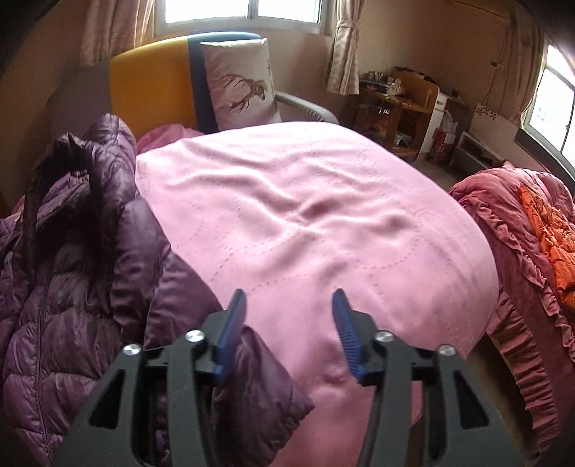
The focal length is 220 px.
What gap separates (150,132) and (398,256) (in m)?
0.965

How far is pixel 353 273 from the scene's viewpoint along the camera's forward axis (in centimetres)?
21.4

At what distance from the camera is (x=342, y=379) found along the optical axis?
0.144 metres

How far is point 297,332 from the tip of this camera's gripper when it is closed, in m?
0.060

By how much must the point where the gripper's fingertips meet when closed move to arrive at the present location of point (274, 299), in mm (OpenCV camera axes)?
(-12, 18, 64)

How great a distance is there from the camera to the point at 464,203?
563mm

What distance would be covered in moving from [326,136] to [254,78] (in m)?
0.601

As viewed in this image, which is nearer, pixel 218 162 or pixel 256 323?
pixel 256 323

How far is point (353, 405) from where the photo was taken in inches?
5.08

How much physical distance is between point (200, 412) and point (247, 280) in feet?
0.526

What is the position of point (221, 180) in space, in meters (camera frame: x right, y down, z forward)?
(-0.094, -0.084, 0.303)

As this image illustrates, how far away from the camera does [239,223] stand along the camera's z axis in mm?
251

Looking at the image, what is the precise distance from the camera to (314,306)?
189 mm

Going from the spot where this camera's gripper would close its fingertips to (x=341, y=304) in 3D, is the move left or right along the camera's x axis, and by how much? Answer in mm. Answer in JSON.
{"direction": "right", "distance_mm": 26}

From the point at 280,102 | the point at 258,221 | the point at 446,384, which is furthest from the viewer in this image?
the point at 280,102

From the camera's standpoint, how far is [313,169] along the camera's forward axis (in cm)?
34.3

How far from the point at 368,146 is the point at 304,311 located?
42.1 cm

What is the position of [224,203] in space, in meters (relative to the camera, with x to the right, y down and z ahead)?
(-0.079, -0.044, 0.271)

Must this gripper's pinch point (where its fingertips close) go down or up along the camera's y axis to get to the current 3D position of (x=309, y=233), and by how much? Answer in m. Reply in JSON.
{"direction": "up", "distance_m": 0.042}

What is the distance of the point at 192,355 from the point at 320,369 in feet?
0.407

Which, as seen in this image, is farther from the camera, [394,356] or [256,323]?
[256,323]

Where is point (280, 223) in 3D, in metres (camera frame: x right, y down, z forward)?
(-0.006, -0.017, 0.255)

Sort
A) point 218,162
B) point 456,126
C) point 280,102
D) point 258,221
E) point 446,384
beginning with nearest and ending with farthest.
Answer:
1. point 446,384
2. point 258,221
3. point 218,162
4. point 280,102
5. point 456,126

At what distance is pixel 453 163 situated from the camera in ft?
5.568

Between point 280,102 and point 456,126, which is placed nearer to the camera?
point 280,102

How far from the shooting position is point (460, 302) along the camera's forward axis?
7.34 inches

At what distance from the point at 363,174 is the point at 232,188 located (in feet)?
0.720
